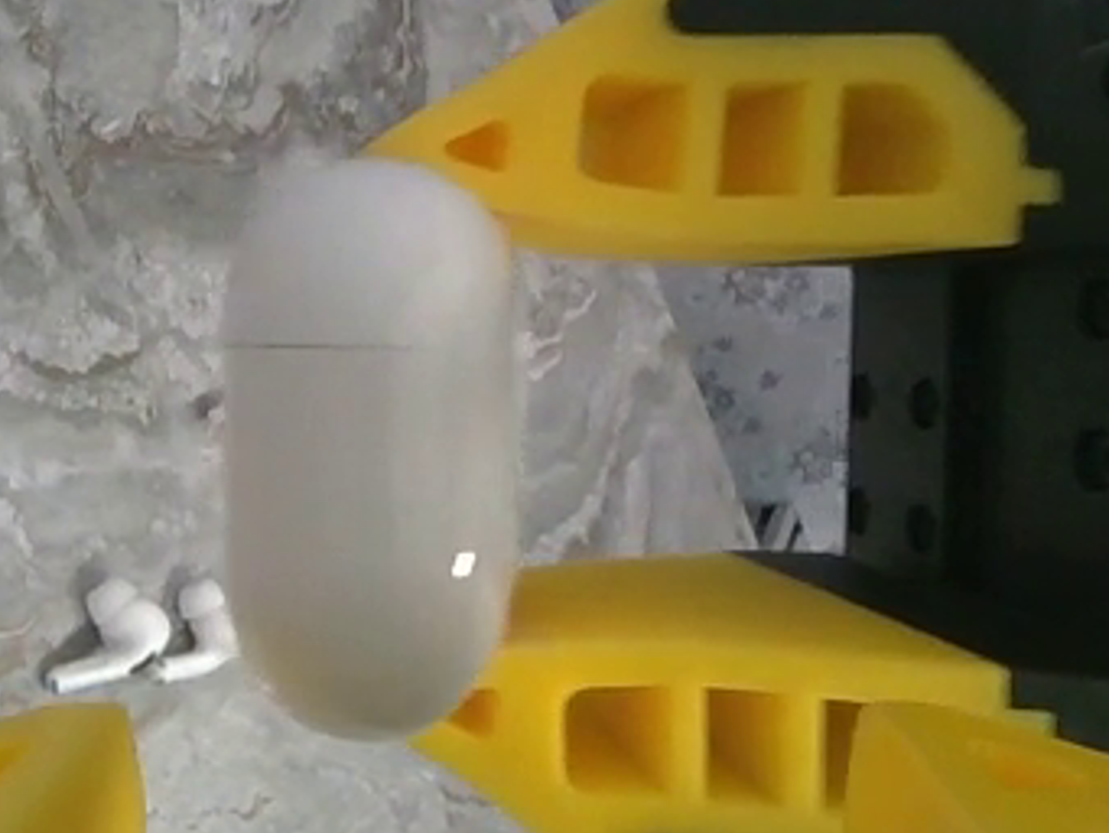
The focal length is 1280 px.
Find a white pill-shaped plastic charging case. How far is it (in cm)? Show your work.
Pixel: (375, 375)
Edge pixels: (372, 161), (372, 737)
Apparent span = 737 - 161 = 576 px
Physical span ~ 4.2 cm
Distance from the camera = focal length * physical span / apparent span = 1280 * 4.2 / 576 = 9.3 cm
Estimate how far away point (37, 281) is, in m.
0.32
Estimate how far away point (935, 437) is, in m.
0.16
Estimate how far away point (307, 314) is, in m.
0.09
